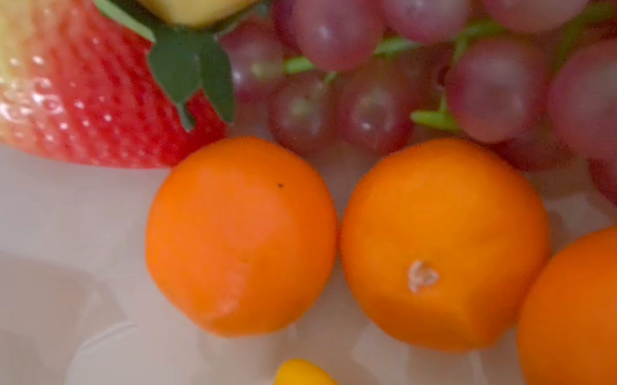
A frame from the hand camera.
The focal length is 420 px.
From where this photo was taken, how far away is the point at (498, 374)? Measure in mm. Its depth is about 97 mm.
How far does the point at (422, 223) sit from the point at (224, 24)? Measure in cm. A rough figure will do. I get 6 cm.
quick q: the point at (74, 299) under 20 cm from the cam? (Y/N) Y
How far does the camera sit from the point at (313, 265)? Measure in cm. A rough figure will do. Around 9 cm.
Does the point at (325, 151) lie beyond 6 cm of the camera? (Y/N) Y
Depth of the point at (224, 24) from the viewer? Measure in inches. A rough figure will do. 3 in, roughly.
